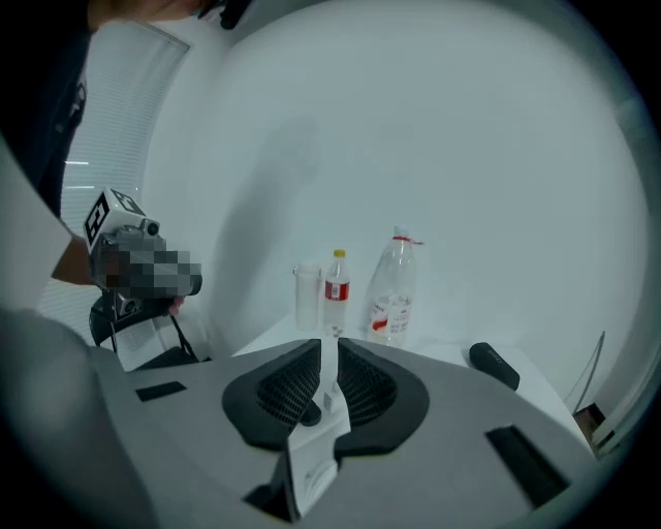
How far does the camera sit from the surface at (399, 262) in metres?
0.314 meters
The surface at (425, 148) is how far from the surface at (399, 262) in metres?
0.324 meters
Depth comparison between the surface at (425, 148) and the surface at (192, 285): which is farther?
The surface at (425, 148)
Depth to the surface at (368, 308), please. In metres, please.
0.449 meters
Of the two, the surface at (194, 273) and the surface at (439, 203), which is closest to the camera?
The surface at (194, 273)
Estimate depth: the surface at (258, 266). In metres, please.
0.554 meters
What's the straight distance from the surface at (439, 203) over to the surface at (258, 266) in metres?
0.612 meters
